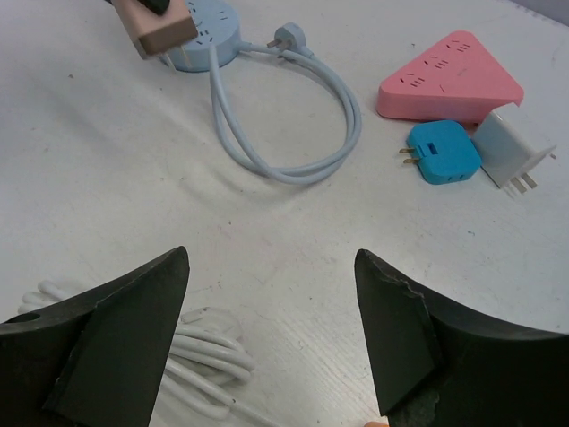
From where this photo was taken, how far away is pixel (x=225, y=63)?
0.41 meters
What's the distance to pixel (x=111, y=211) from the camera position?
0.32 meters
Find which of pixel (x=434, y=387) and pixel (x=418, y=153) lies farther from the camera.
pixel (x=418, y=153)
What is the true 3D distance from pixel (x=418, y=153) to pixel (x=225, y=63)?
0.24 meters
